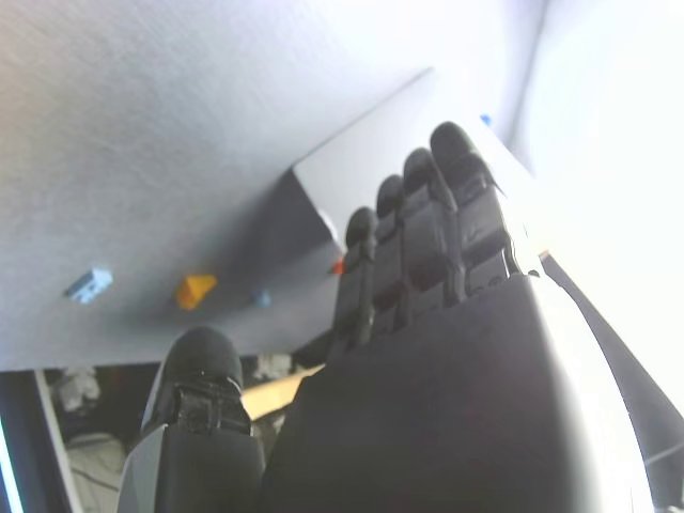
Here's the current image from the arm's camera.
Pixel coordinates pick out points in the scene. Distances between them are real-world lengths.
Input: Checking: how far is point (114,296) from point (316,51)?
Output: 27.9 centimetres.
Input: Compare the depth of point (637,397) and point (102,110); which is closer to the camera?
Output: Point (102,110).
Input: Depth-wise, which is further back, point (114,296) or point (219,141)?
Output: Point (114,296).
Input: Assess if point (93,206) is at a larger distance from the camera than point (5,104). (yes/no)
Output: Yes.
Input: Point (316,51) is how far from the camera?
Output: 21.9 centimetres.
Input: Distance between point (93,206) and point (637,397) please
Output: 69.8 centimetres.
